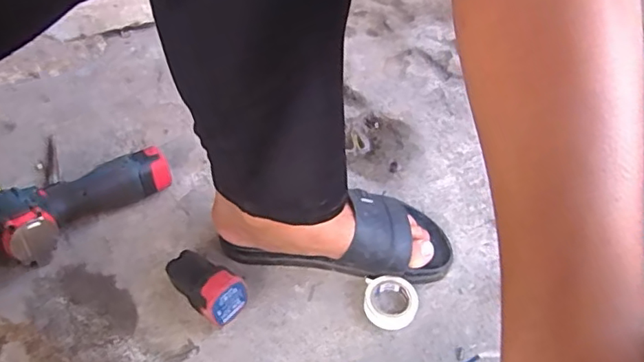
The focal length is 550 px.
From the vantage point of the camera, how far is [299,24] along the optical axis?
362mm

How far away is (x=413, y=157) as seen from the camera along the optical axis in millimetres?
775

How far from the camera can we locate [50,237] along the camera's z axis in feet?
2.01

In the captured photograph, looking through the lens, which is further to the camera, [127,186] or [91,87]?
[91,87]

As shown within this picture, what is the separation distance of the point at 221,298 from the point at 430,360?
22.9 cm

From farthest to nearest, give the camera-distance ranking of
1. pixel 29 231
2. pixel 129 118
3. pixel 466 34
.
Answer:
1. pixel 129 118
2. pixel 29 231
3. pixel 466 34

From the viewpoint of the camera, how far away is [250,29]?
36.0 cm

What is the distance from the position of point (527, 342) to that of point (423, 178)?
1.781 feet

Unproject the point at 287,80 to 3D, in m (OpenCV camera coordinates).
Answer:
(-0.024, -0.071, 0.385)

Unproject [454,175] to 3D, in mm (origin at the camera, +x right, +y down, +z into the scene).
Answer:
(183, -7, 758)

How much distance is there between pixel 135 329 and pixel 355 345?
238 millimetres

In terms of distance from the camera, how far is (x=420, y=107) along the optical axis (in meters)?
0.84

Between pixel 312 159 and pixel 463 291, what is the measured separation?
29.7 cm

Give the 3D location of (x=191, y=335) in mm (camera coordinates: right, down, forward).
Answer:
(-140, 166, 591)

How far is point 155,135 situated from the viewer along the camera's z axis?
2.596ft

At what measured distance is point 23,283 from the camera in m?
0.61

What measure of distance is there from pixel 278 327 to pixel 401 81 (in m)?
0.46

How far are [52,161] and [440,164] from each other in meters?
0.53

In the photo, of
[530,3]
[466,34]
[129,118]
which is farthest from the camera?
[129,118]

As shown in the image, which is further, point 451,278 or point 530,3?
point 451,278

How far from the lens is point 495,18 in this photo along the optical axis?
0.24 meters

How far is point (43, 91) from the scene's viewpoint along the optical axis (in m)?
0.84
